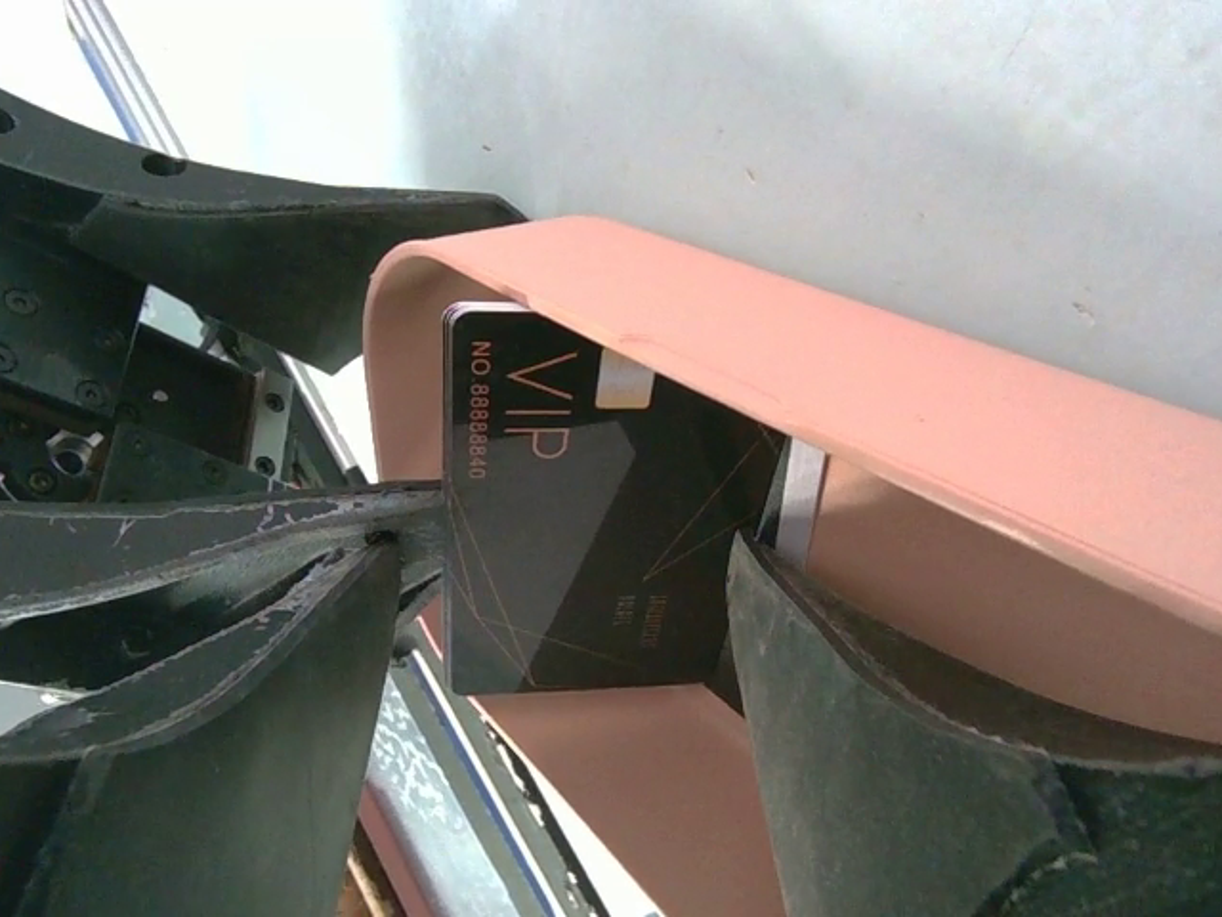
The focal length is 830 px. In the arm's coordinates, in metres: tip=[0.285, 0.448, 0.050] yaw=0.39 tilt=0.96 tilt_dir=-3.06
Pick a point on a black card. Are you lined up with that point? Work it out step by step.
Black card: pixel (590, 516)
Where the gripper would land if lowered vertically: (557, 552)
Error right in the image ≈ 0.005 m
Error up in the image ≈ 0.011 m
Image right, in the arm's axes = (cos(yaw), sin(yaw)) = (cos(0.39), sin(0.39)) = (0.925, 0.380)
Image up, in the arm's axes = (-sin(yaw), cos(yaw)) = (-0.380, 0.925)
Move = error right × image right + error up × image up = 0.005 × (0.925, 0.380) + 0.011 × (-0.380, 0.925) = (0.000, 0.012) m
Target = tip + move = (0.285, 0.448) + (0.000, 0.012) = (0.285, 0.460) m
Distance to move = √(0.000² + 0.012²) = 0.012 m
Lined up (within 0.02 m)? 0.012 < 0.02, so yes
